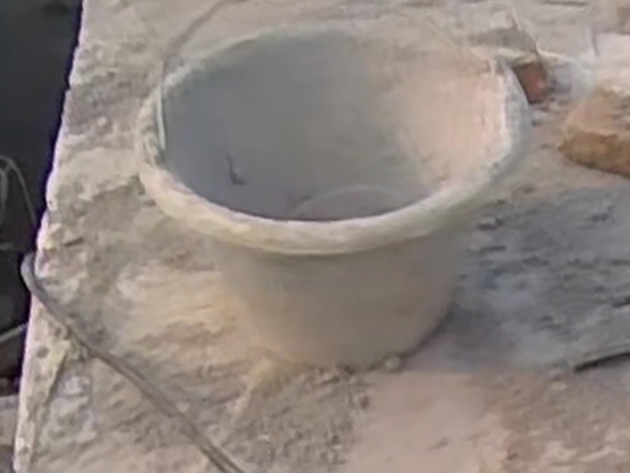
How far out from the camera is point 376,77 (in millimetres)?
887

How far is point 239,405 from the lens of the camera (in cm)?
79.9

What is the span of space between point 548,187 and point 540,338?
0.684 ft

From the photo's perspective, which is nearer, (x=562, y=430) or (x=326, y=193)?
(x=562, y=430)

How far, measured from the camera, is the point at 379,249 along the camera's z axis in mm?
698

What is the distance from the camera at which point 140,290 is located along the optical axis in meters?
0.922

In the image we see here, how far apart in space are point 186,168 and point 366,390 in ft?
0.737

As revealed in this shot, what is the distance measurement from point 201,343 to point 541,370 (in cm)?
24.7

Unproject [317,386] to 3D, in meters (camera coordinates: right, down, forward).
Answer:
(0.002, 0.104, 0.816)

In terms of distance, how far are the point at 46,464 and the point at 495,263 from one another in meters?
0.363

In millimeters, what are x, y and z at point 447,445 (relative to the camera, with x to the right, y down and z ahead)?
(86, 134, 751)

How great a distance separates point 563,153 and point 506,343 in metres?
0.273

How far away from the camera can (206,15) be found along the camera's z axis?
4.593ft

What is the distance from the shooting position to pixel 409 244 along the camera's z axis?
2.309 feet

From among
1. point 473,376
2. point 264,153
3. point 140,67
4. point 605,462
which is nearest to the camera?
point 605,462

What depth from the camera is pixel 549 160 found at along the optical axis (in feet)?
3.387

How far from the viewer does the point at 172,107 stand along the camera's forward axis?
0.866 metres

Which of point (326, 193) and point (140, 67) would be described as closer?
point (326, 193)

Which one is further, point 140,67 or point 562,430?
point 140,67

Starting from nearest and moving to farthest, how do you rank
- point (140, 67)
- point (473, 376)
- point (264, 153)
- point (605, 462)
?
point (605, 462) → point (473, 376) → point (264, 153) → point (140, 67)

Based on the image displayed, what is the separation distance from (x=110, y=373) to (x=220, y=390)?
77 millimetres

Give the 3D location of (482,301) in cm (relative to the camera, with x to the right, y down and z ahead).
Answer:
(12.3, 4.8, 85.4)

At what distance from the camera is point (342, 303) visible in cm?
76.2
